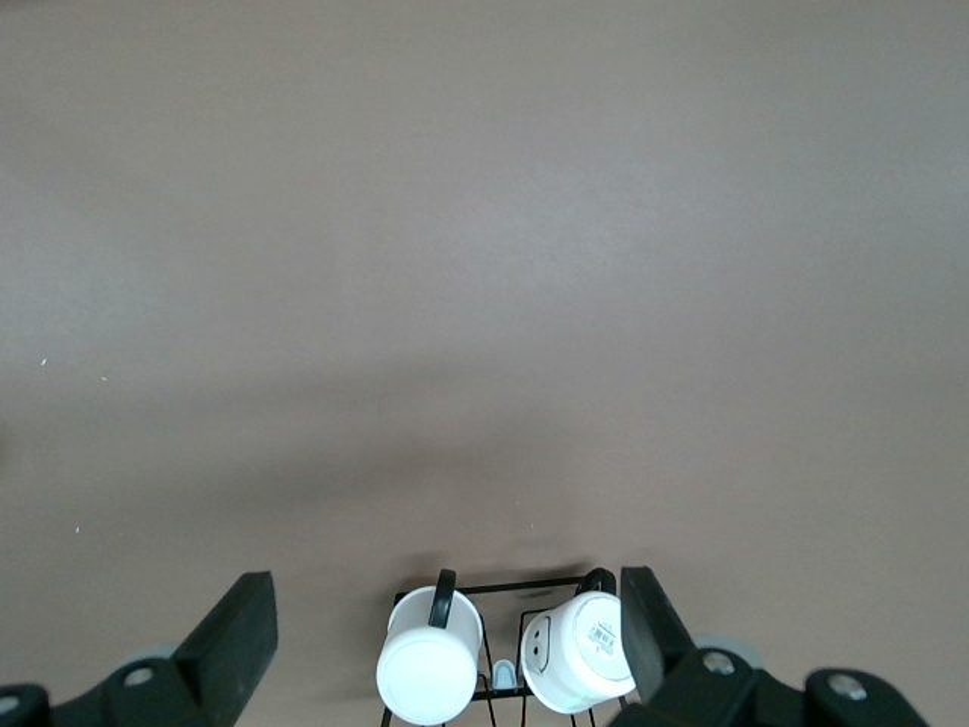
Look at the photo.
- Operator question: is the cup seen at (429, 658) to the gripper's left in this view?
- Yep
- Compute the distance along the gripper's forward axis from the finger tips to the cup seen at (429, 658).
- 298 millimeters
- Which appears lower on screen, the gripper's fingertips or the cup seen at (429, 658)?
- The cup seen at (429, 658)
